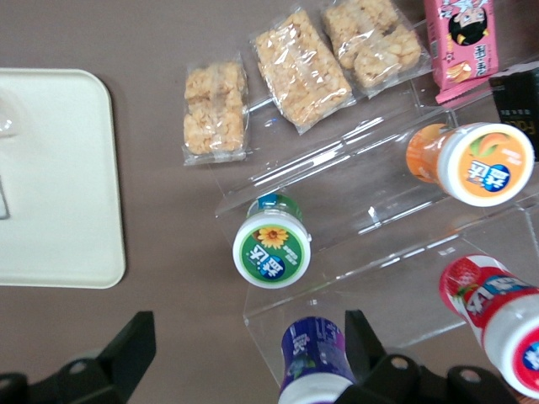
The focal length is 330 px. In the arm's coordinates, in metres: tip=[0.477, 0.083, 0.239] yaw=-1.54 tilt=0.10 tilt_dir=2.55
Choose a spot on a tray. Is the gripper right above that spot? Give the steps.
Tray: pixel (61, 235)
Going straight down, the gripper lands at: (265, 257)
Error right in the image ≈ -0.276 m
Error up in the image ≈ -0.036 m (measured in the arm's xy plane; from this camera angle, the point appears above the landing spot)
Image right, in the arm's axes = (cos(yaw), sin(yaw)) = (cos(-1.54), sin(-1.54)) = (0.031, -1.000)
Image up, in the arm's axes = (-sin(yaw), cos(yaw)) = (1.000, 0.031)
Move = error right × image right + error up × image up = -0.276 × (0.031, -1.000) + (-0.036) × (1.000, 0.031) = (-0.045, 0.275) m
Target = tip + move = (0.477, 0.083) + (-0.045, 0.275) = (0.432, 0.358) m
Length of the move = √((-0.045)² + 0.275²) = 0.279 m
Lined up (within 0.02 m)? 0.279 ≥ 0.02, so no
